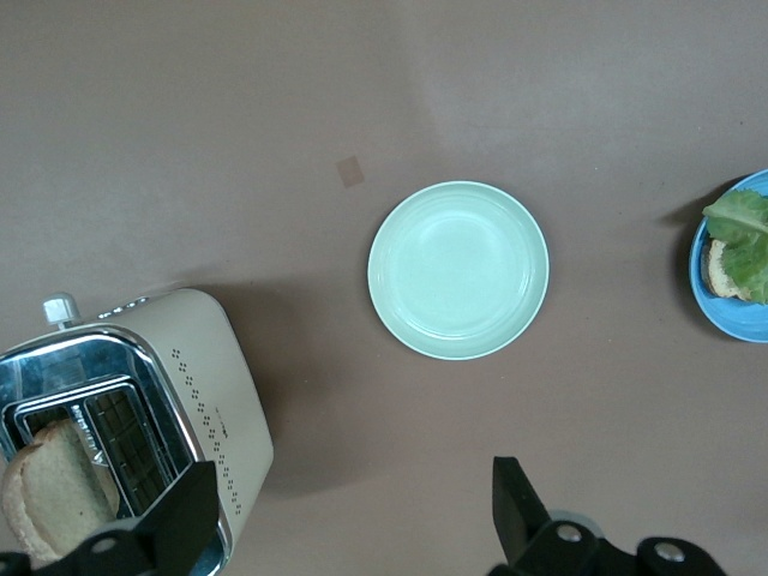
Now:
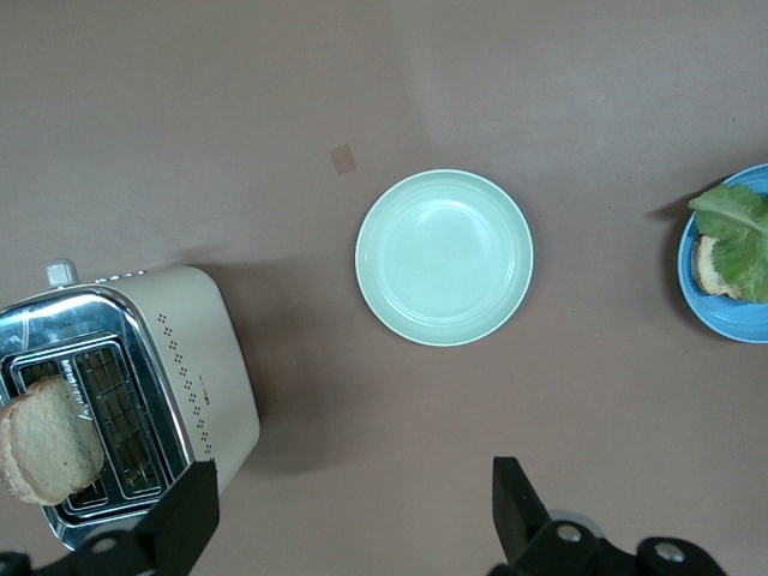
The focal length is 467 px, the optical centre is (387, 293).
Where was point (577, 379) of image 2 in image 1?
[591, 385]
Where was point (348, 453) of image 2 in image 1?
[364, 469]
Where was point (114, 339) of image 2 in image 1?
[128, 380]
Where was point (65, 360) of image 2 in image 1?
[75, 406]
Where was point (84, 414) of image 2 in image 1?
[99, 461]
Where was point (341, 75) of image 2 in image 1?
[346, 83]
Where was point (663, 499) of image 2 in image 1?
[674, 496]
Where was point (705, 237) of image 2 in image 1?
[715, 240]
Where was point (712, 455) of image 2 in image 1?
[721, 451]
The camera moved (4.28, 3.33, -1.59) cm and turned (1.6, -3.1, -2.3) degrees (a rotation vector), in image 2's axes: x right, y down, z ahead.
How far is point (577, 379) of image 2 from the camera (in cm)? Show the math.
Match in image 1: (591, 385)
Lens distortion: small
Without the rotation = (591, 385) rotated by (-1.6, 3.1, 2.3) degrees = (619, 410)
Disparity in x = 619 - 577 = 42 px
Pixels from centre = 619 - 387 = 232 px
Depth = (focal length · move right - pixels from centre · move ahead) / disparity = (467 · 4.28 - 232 · (-1.59)) / 42 = (1998.76 - (-368.88)) / 42 = 2367.64 / 42 = 56.4 cm
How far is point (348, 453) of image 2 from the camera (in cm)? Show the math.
Match in image 1: (364, 469)
Lens distortion: small
Without the rotation = (364, 469) rotated by (-1.6, 3.1, 2.3) degrees = (382, 483)
Disparity in x = 382 - 348 = 34 px
Pixels from centre = 382 - 387 = -5 px
Depth = (focal length · move right - pixels from centre · move ahead) / disparity = (467 · 4.28 - (-5) · (-1.59)) / 34 = (1998.76 - 7.95) / 34 = 1990.81 / 34 = 58.6 cm
